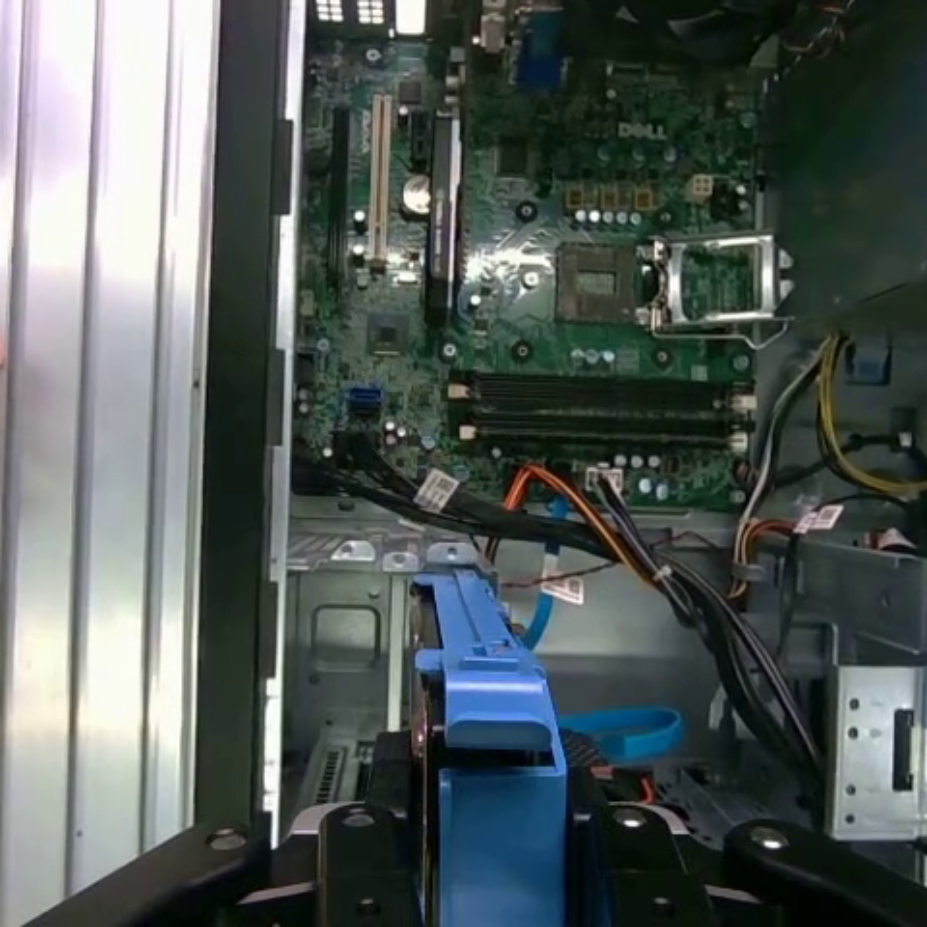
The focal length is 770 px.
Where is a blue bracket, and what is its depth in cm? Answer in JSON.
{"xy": [505, 771], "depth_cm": 12.5}
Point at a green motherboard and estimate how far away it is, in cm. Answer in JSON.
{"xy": [599, 159], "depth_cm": 41.1}
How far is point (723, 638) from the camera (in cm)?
32.9
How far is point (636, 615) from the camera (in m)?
0.430
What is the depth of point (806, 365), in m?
0.411
